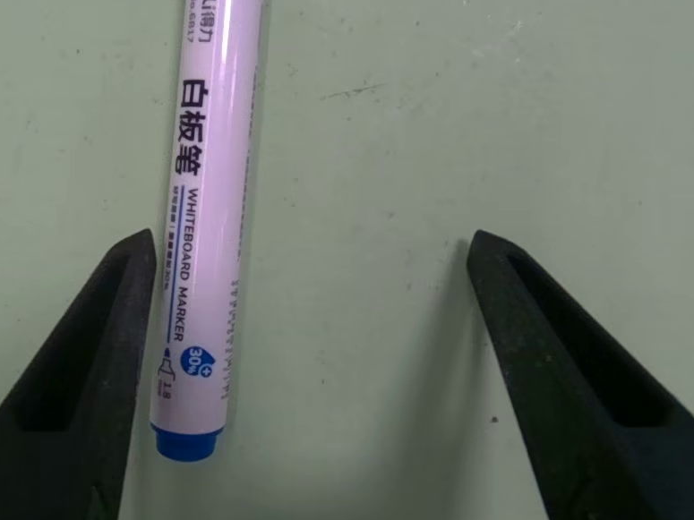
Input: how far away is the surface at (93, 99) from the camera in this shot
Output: The distance from the camera to the surface at (93, 99) comes out to 114 mm.
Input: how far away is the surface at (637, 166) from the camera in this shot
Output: The distance from the camera to the surface at (637, 166) comes out to 132 mm.
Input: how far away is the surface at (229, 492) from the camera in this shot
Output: The distance from the camera to the surface at (229, 492) comes out to 130 mm.
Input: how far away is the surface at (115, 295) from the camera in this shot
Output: The distance from the camera to the surface at (115, 295) comes out to 94 mm.
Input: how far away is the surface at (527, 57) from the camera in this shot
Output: The distance from the camera to the surface at (527, 57) comes out to 126 mm.
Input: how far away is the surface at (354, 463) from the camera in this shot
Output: The distance from the camera to the surface at (354, 463) comes out to 132 mm.
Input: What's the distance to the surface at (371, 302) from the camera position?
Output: The distance between the lens and the surface at (371, 302) is 128 mm.
